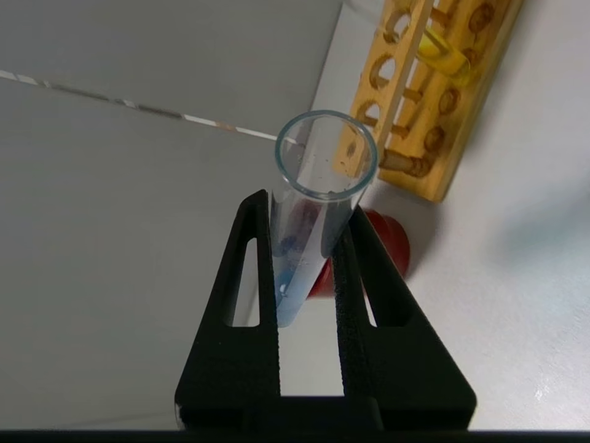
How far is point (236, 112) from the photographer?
439 mm

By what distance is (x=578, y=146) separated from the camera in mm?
249

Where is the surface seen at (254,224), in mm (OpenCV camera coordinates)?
(-13, 1, 119)

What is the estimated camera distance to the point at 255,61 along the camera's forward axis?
1.400 feet

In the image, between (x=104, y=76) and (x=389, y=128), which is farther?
(x=104, y=76)

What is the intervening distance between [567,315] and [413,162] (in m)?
0.138

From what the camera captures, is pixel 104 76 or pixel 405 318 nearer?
pixel 405 318

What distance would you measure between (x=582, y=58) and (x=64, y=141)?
1.348 ft

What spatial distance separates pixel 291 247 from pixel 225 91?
1.152ft

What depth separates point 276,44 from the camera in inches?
16.95

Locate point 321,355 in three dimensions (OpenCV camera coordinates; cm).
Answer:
(2.7, 14.2, 42.5)

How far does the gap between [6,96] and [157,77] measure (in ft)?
0.439

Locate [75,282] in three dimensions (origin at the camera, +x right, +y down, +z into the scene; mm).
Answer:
(-245, 68, 423)

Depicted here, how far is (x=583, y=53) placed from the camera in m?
0.252

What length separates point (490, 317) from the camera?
28.2 cm

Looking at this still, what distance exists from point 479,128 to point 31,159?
1.275 ft

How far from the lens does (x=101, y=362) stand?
0.479m

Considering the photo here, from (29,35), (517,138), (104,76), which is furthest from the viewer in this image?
(104,76)

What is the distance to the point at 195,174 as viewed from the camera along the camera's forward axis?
0.443 m

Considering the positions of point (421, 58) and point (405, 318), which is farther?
point (421, 58)

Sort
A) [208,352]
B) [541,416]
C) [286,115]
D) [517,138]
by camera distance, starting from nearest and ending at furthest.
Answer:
[208,352] < [541,416] < [517,138] < [286,115]

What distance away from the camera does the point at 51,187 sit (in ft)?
1.225

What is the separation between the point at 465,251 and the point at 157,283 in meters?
0.345
